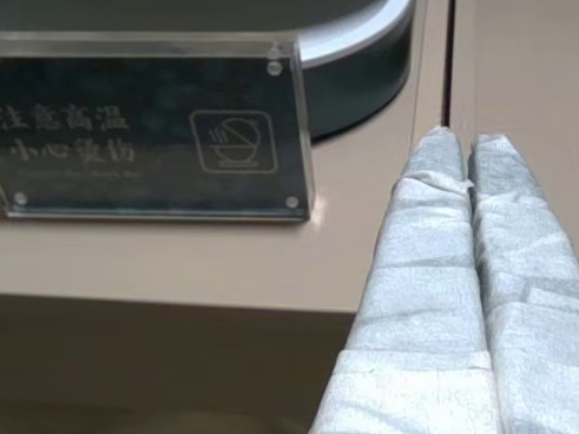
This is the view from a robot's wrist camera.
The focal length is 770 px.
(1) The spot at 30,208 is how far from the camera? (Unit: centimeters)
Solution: 29.3 centimeters
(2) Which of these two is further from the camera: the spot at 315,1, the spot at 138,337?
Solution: The spot at 315,1
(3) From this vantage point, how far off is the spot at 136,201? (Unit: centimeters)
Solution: 28.4 centimeters
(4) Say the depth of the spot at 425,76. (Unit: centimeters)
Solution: 35.1 centimeters
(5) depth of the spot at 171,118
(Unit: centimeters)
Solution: 25.9 centimeters
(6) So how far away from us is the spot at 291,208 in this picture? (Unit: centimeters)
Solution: 27.5 centimeters
